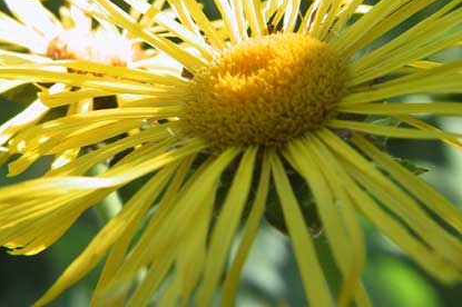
1. Can u tell how long the flower disc near 264,91 is
Roughly 2.3 cm
